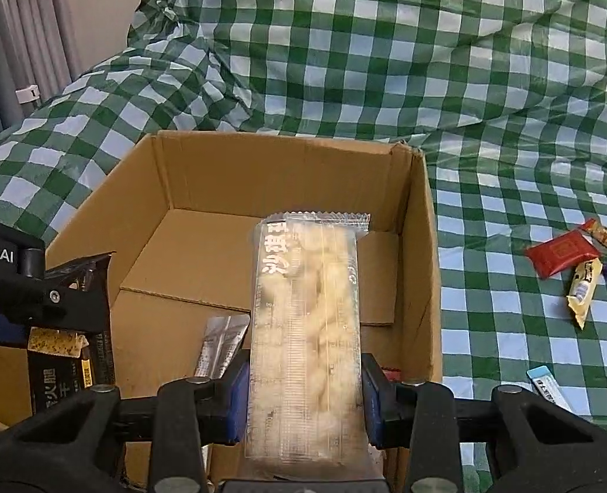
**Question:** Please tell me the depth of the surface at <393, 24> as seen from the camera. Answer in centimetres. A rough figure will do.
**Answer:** That's 56 cm.

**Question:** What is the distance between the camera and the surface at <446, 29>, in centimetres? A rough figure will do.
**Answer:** Its depth is about 54 cm.

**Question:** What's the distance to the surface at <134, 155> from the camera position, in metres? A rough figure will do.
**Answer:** 0.40 m from the camera.

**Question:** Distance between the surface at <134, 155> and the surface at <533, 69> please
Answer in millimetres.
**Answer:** My estimate is 536 mm.

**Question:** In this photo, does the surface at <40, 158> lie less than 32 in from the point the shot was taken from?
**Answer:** Yep

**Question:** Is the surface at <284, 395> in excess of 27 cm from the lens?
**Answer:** Nope

